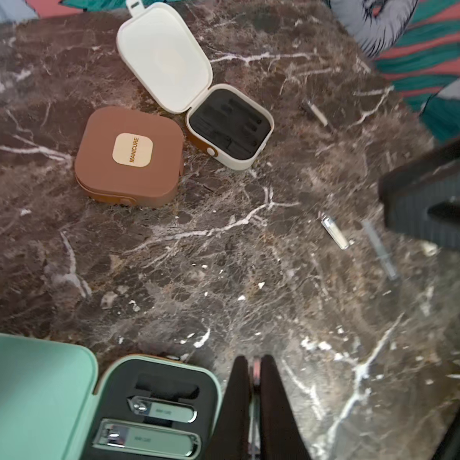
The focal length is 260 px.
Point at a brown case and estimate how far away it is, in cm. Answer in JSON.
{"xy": [124, 133], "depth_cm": 30.1}
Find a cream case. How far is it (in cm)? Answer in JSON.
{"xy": [228, 123], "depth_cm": 37.0}
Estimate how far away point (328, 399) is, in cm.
28.8
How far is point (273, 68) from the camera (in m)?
0.457
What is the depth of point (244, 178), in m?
0.360
